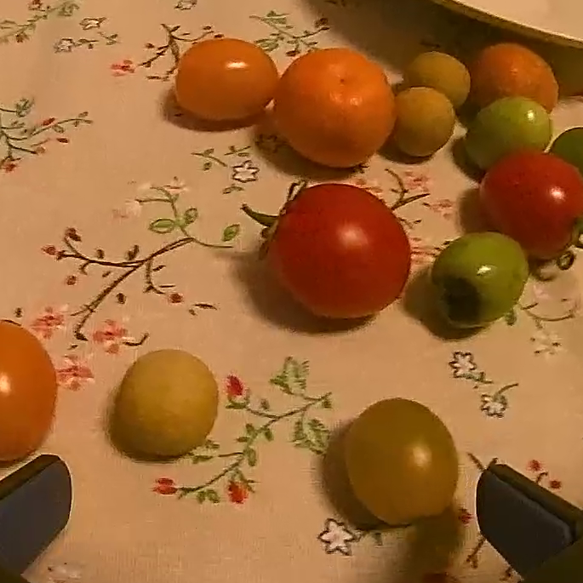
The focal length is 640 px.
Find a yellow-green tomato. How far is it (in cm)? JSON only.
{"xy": [402, 460], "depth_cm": 12.7}
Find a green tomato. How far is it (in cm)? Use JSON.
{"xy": [478, 279], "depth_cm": 14.9}
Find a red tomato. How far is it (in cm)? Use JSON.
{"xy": [340, 251], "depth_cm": 14.3}
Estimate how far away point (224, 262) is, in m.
0.167
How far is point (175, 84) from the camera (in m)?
0.201
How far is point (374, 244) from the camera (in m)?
0.145
